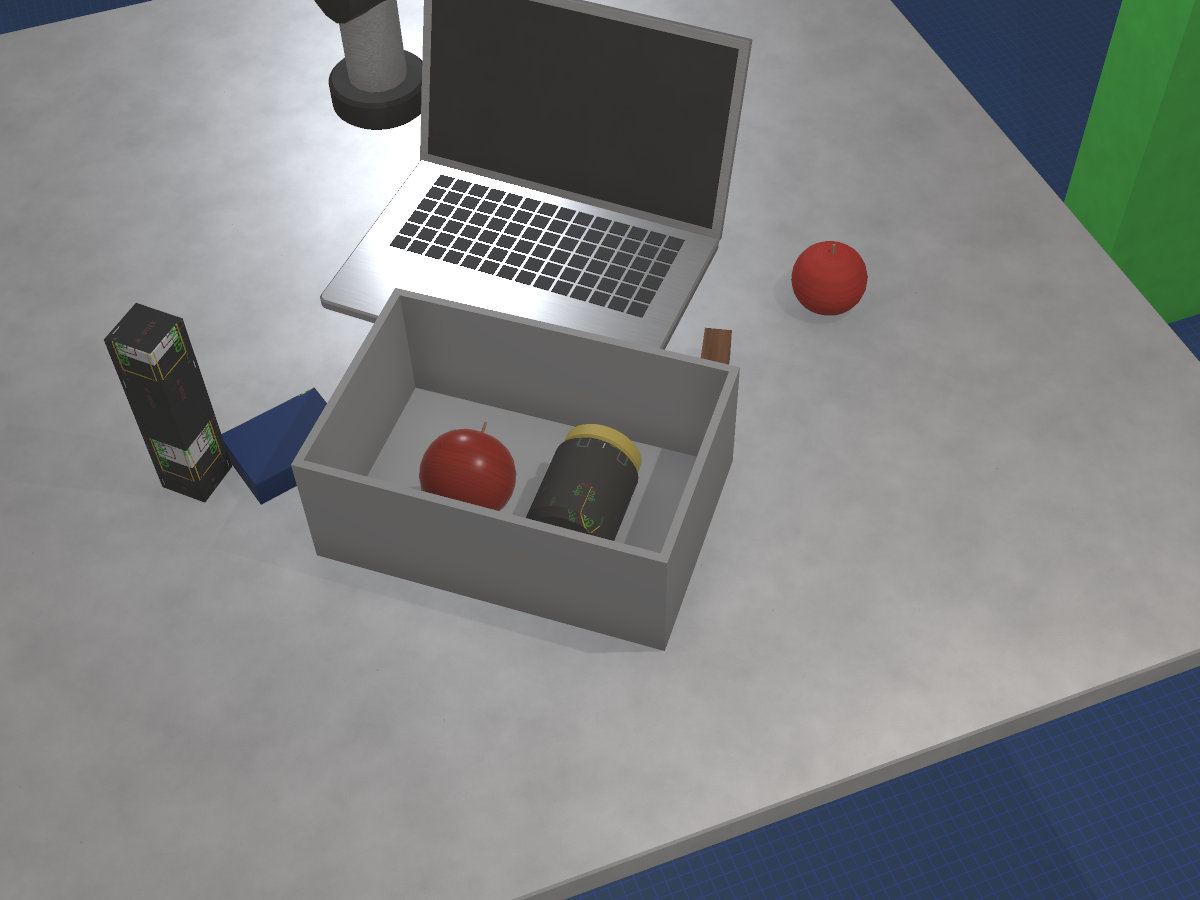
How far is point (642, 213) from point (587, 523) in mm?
416

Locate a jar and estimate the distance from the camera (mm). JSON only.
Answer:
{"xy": [589, 482], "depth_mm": 1195}

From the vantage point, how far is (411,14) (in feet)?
5.640

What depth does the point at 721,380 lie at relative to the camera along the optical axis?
1.216 meters

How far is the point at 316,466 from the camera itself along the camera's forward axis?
1.152 meters

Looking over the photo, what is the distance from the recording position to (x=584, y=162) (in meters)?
1.469

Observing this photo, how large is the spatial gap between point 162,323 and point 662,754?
1.648ft

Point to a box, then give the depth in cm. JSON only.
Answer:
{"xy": [273, 444], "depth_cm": 128.6}

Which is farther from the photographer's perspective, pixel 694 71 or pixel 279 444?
pixel 694 71

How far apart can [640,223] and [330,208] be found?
0.313 meters

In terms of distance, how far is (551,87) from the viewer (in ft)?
4.728

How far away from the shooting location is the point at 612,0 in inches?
68.06

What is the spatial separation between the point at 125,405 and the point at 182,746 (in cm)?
35.9

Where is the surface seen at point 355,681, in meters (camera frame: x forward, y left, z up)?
(1.170, 0.189, -0.179)

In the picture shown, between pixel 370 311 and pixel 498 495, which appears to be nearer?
pixel 498 495

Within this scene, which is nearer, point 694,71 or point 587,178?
point 694,71

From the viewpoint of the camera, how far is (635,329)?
138.5 centimetres

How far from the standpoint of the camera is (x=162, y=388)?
46.01 inches

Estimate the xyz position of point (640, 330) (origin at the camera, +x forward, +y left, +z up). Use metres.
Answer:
(1.384, -0.037, 0.109)
